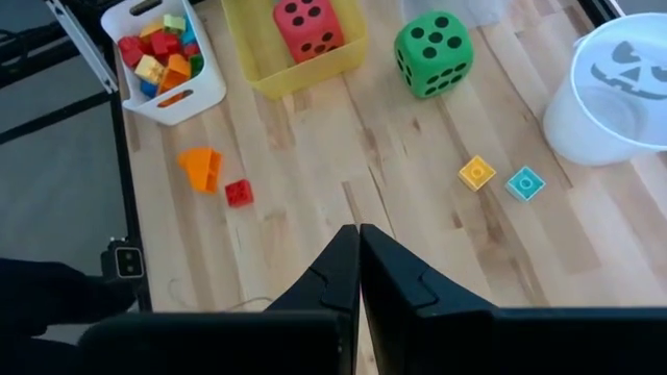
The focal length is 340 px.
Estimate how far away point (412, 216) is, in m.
0.45
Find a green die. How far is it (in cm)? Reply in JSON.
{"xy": [431, 43], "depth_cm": 41.9}
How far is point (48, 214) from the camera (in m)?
1.57
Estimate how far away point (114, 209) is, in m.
1.50
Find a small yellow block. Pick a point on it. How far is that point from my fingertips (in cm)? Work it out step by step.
Where the fingertips would meet: at (364, 244), depth ≈ 10.9 cm
Small yellow block: at (475, 175), depth ≈ 43.2 cm
Ahead = object depth - fingertip depth = 43.2 - 10.9 = 32.3 cm
Right of the fingertips ≈ 17.3 cm
Down from the fingertips ≈ -3.2 cm
Total distance = √(ahead² + right² + down²) = √(32.3² + 17.3² + (-3.2)²) = 36.8 cm
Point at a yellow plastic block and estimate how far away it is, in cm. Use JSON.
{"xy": [149, 71], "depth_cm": 51.4}
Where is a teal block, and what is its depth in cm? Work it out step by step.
Location: (524, 185)
Edge pixels: (514, 196), (536, 174)
Size in pixels = √((536 - 514)² + (196 - 174)²) = 31 px
Physical size ≈ 3.9 cm
Depth = focal length × physical size / size in pixels = 340 × 3.9 / 31 = 42.8 cm
